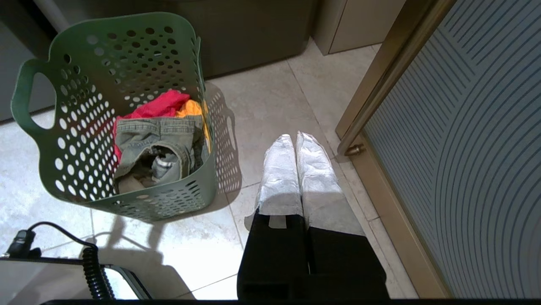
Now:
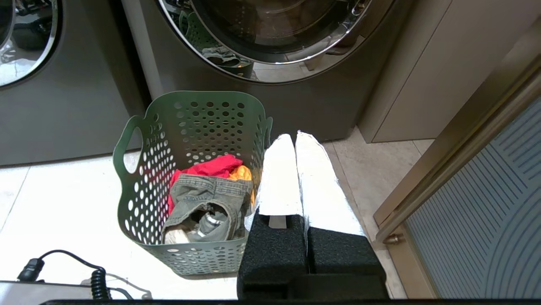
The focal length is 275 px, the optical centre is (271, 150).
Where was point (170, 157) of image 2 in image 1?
[105, 104]
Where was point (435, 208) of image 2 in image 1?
[390, 112]
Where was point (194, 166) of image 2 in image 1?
[137, 109]
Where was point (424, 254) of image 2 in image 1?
[384, 159]
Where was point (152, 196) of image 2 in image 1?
[89, 150]
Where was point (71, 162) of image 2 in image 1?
out of view
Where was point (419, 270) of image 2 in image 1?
[380, 174]
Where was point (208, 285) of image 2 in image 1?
[178, 225]
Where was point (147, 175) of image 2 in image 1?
[74, 128]
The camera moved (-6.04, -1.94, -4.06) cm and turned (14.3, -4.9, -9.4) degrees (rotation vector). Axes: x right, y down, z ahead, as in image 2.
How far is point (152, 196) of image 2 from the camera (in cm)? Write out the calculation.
In image 1: (89, 150)
Lens distortion: small
Corrected for the turn = (89, 150) rotated by (-14.3, 4.9, 9.4) degrees = (115, 191)
Disparity in x = 115 − 152 = -37 px
Pixels from centre = 115 − 271 = -156 px
Depth = (focal length × move right − pixels from centre × move ahead) / disparity = (275 × (-6.04) − (-156) × (-4.06)) / (-37) = (-1661 − 633.36) / (-37) = -2294.36 / (-37) = 62.0 cm
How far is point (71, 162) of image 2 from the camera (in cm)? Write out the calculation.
In image 1: out of view, so can't triangulate
Estimated depth ≈ 86.3 cm
